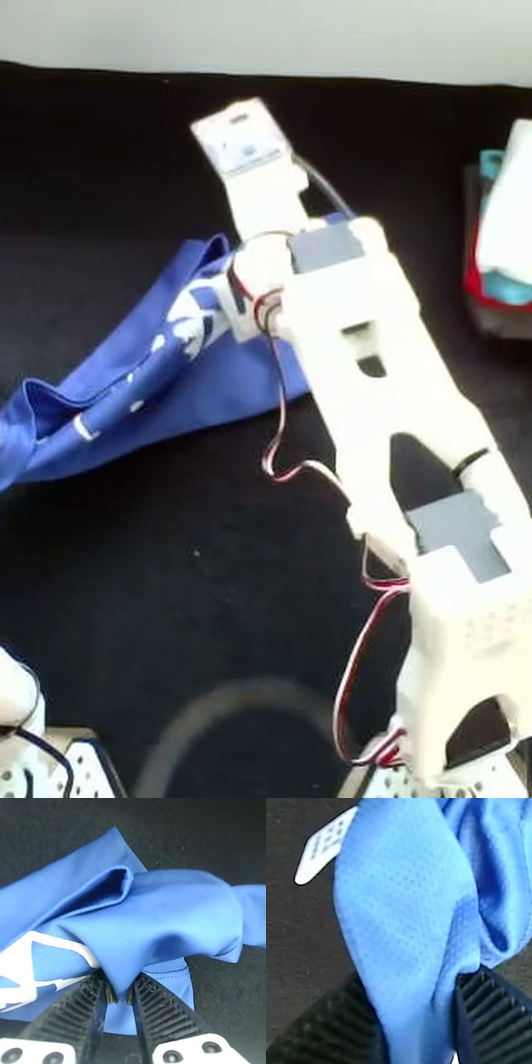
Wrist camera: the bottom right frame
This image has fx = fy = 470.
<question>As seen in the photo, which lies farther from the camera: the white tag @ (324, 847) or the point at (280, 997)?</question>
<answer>point at (280, 997)</answer>
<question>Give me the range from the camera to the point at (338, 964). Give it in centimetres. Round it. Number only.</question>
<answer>24</answer>
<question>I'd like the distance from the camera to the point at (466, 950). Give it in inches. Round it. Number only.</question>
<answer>5</answer>
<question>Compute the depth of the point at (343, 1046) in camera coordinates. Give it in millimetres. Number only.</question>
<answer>96</answer>
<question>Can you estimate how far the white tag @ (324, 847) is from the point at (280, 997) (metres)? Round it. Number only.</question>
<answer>0.11</answer>
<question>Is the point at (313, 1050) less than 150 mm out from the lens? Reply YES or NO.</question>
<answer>YES.</answer>
